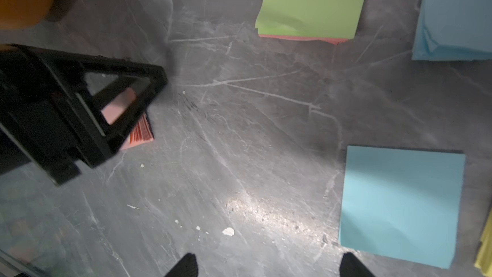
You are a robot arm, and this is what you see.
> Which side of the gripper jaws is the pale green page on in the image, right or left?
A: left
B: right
B
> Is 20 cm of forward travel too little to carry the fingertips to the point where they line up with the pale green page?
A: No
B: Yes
A
